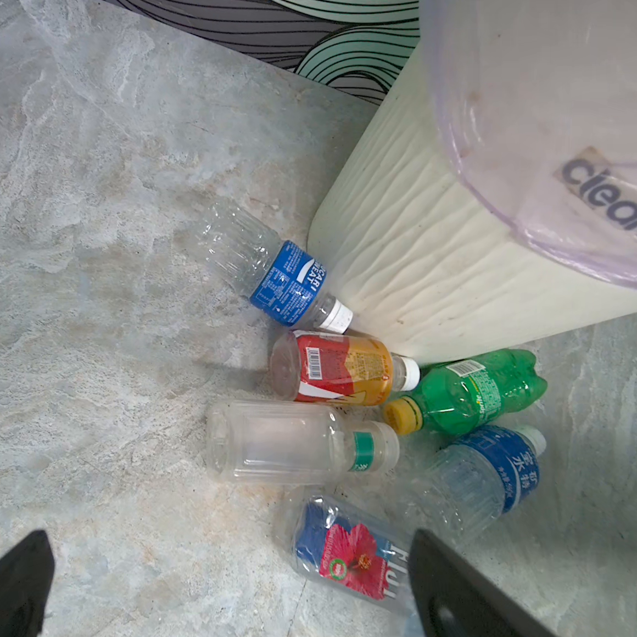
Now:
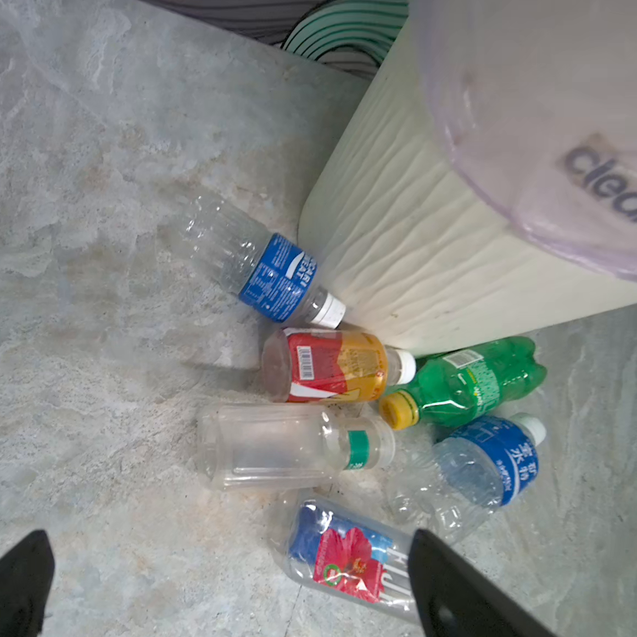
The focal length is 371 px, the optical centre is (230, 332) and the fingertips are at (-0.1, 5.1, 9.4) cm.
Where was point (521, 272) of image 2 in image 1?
[522, 278]
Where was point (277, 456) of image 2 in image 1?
[284, 453]
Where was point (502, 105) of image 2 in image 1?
[505, 120]
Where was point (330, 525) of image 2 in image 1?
[336, 520]
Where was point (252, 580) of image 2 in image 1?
[256, 576]
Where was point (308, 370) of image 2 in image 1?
[317, 370]
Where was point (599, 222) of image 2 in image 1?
[595, 229]
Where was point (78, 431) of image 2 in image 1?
[92, 421]
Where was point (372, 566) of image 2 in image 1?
[377, 563]
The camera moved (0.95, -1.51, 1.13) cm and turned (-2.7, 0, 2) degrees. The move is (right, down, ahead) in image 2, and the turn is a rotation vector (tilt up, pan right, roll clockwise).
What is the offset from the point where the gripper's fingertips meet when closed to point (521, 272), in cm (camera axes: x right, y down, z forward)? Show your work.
In image 1: (522, 278)
Lens distortion: small
Without the rotation = (522, 278) rotated by (2.7, 0, -2) degrees = (522, 250)
Disparity in y = 250 - 272 = -22 px
Pixels from centre = 250 - 332 = -82 px
Depth = (focal length · move down - pixels from centre · move ahead) / disparity = (371 · (-1.51) - (-82) · 1.13) / (-22) = (-560.21 - (-92.66)) / (-22) = -467.55 / (-22) = 21.3 cm
Right of the camera ≈ 16.8 cm
Down from the camera ≈ -3.2 cm
Offset = (right, down, depth) - fingertips = (16.8, -3.2, 21.3) - (-0.1, 5.1, 9.4) = (16.9, -8.3, 11.9) cm
Would the fingertips close on that exact spot? no
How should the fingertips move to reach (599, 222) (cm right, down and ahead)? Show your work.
In image 1: (595, 229)
Lens distortion: small
Without the rotation = (595, 229) rotated by (2.7, 0, -2) degrees = (596, 197)
Disparity in y = 197 - 222 = -25 px
Pixels from centre = 197 - 332 = -135 px
Depth = (focal length · move down - pixels from centre · move ahead) / disparity = (371 · (-1.51) - (-135) · 1.13) / (-25) = (-560.21 - (-152.55)) / (-25) = -407.66 / (-25) = 16.3 cm
Right of the camera ≈ 16.3 cm
Down from the camera ≈ -4.6 cm
Offset = (right, down, depth) - fingertips = (16.3, -4.6, 16.3) - (-0.1, 5.1, 9.4) = (16.4, -9.7, 6.9) cm
Would the fingertips close on that exact spot? no
